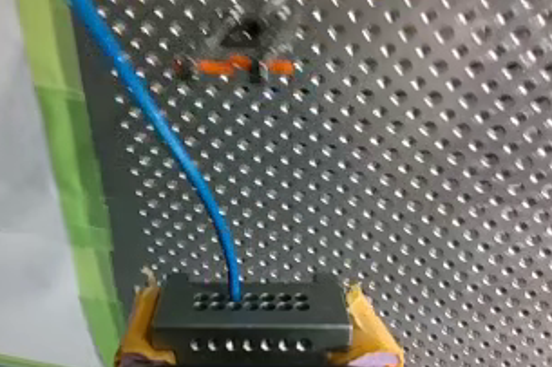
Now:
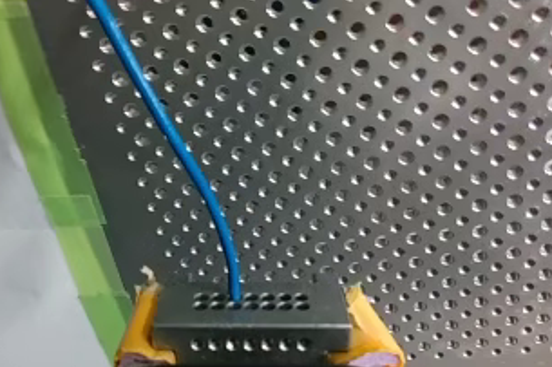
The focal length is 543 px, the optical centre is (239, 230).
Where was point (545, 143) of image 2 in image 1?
[456, 282]
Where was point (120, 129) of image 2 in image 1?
[139, 192]
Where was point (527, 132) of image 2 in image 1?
[444, 271]
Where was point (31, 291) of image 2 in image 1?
[41, 283]
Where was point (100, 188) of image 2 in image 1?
[114, 227]
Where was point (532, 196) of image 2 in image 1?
[441, 313]
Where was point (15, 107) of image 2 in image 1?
[58, 157]
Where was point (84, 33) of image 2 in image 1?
[125, 123]
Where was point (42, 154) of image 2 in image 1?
[73, 193]
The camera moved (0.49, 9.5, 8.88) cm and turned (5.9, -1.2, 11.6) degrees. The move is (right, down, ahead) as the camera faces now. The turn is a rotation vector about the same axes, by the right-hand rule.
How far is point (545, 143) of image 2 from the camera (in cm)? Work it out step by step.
In image 1: (456, 282)
Lens distortion: small
With the camera's turn undone = (456, 282) rotated by (-5.9, 1.2, -11.6) degrees = (484, 292)
Disparity in y = 292 - 143 = 149 px
Pixels from centre = 292 - 230 = 62 px
Depth = (focal length * move down - pixels from centre * move ahead) / disparity = (543 * 9.5 - 62 * 8.88) / 149 = (5158.5 - 550.56) / 149 = 4607.94 / 149 = 30.9 cm
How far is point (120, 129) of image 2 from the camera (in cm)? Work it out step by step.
In image 1: (139, 192)
Lens distortion: small
With the camera's turn undone = (139, 192) rotated by (-5.9, 1.2, -11.6) degrees = (151, 267)
Disparity in y = 267 - 129 = 138 px
Pixels from centre = 267 - 230 = 37 px
Depth = (focal length * move down - pixels from centre * move ahead) / disparity = (543 * 9.5 - 37 * 8.88) / 138 = (5158.5 - 328.56) / 138 = 4829.94 / 138 = 35.0 cm
